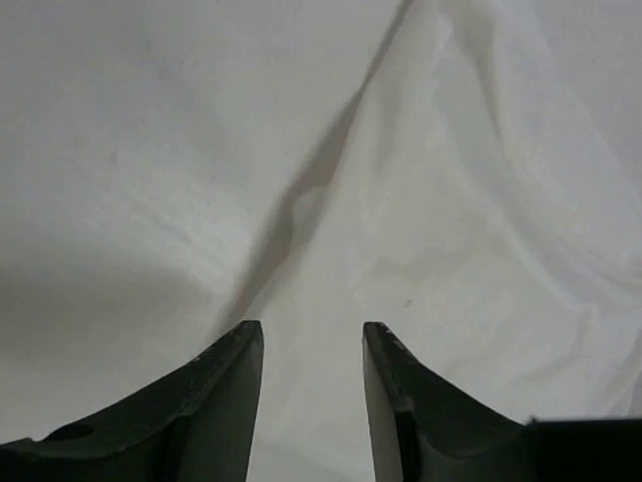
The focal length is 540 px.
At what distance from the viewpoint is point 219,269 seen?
18.6 cm

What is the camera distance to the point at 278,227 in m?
0.198

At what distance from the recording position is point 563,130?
11.90 inches

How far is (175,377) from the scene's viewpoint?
0.101 metres

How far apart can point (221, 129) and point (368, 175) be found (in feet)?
0.221

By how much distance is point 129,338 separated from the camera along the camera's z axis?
169mm

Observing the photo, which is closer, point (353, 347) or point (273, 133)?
point (273, 133)

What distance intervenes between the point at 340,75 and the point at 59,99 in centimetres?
10.0

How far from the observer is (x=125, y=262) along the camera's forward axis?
166mm

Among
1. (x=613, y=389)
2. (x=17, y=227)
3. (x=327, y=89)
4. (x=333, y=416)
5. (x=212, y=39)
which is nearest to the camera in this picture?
(x=17, y=227)

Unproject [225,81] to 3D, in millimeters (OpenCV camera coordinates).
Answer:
(-32, -52, 180)

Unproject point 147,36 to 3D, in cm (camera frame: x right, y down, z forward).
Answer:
(-5.2, -6.1, 16.3)

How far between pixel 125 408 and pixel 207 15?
0.132m

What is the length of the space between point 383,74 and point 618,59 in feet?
0.644

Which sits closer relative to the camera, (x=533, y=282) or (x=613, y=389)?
(x=533, y=282)

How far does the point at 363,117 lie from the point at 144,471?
177 mm

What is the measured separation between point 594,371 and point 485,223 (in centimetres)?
17.5

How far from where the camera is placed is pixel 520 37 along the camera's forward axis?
0.885ft

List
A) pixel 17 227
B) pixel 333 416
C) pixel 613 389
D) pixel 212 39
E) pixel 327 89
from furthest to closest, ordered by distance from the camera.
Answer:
pixel 613 389 > pixel 333 416 > pixel 327 89 > pixel 212 39 > pixel 17 227

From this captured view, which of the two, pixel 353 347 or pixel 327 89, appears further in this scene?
pixel 353 347

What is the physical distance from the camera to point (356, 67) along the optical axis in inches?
8.30

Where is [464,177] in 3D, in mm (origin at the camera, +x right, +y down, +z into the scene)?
(69, -30, 256)

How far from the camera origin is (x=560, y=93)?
0.296m
